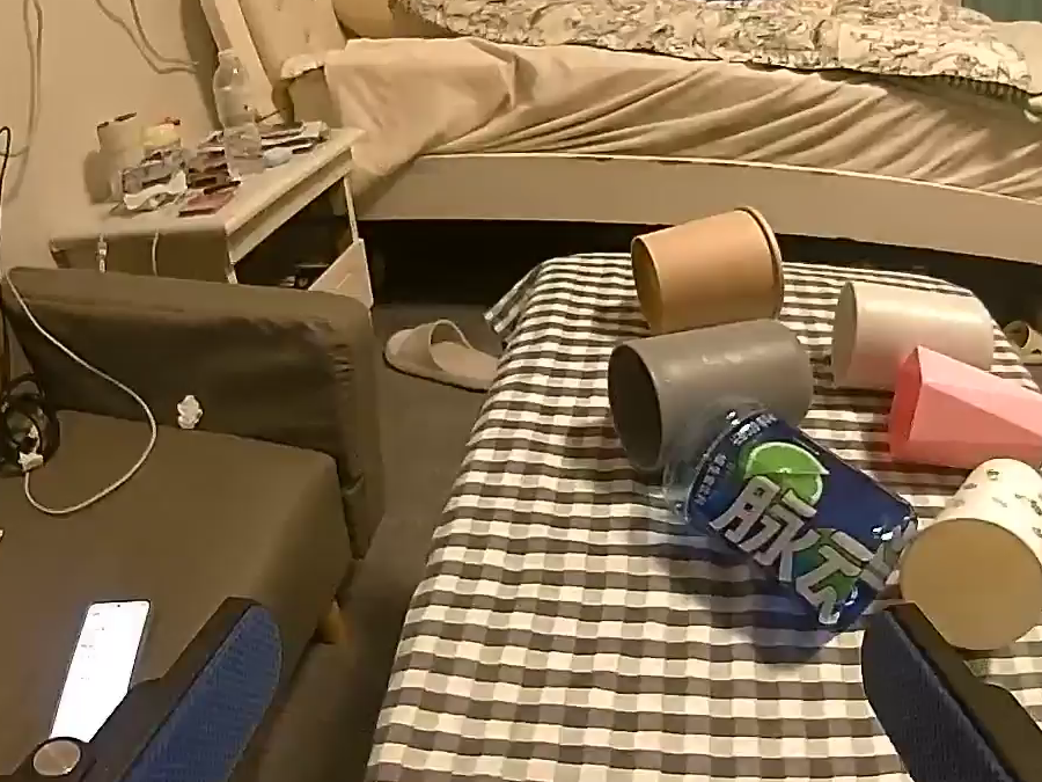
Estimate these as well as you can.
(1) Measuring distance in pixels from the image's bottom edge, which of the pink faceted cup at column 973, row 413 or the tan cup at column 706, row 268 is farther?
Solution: the tan cup
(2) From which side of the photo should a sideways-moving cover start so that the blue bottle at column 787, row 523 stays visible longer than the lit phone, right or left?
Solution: left
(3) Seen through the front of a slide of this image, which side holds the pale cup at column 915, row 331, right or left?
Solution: right
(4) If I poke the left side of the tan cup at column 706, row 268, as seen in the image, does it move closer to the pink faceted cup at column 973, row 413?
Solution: yes
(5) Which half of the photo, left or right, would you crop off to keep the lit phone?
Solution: right
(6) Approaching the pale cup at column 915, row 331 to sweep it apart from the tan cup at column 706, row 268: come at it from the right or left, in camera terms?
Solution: left
